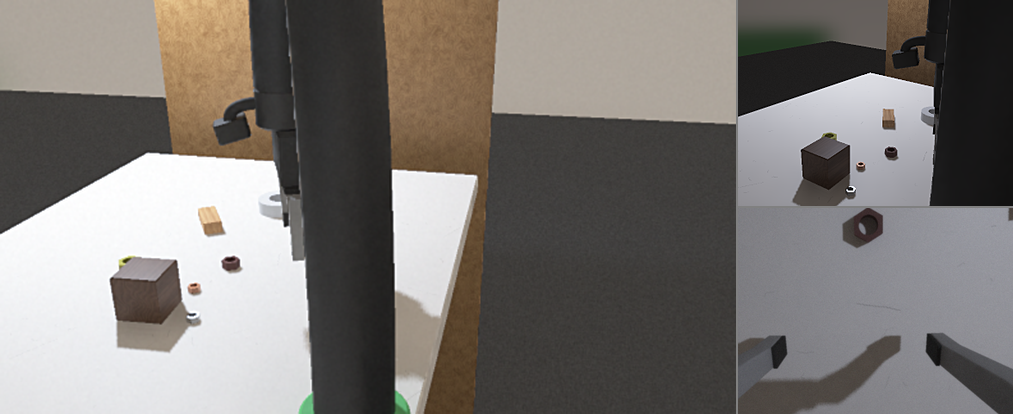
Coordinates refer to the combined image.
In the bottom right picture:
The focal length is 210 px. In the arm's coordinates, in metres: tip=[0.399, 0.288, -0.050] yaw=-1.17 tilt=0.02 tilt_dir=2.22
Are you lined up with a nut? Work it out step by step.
Nut: pixel (871, 215)
Going straight down, the gripper lands at: (856, 327)
Gap right in the picture ≈ 0.011 m
Gap up in the picture ≈ 0.082 m
Picture right, in the arm's axes = (cos(yaw), sin(yaw)) = (cos(-1.17), sin(-1.17)) = (0.390, -0.921)
Picture up, in the arm's axes = (-sin(yaw), cos(yaw)) = (0.921, 0.390)
Move = gap right × picture right + gap up × picture up = 0.011 × (0.390, -0.921) + 0.082 × (0.921, 0.390) = (0.080, 0.022) m
Goal = tip + move = (0.399, 0.288) + (0.080, 0.022) = (0.479, 0.310) m
Distance to move = √(0.080² + 0.022²) = 0.083 m
Lined up (within 0.02 m)? 0.083 ≥ 0.02, so no
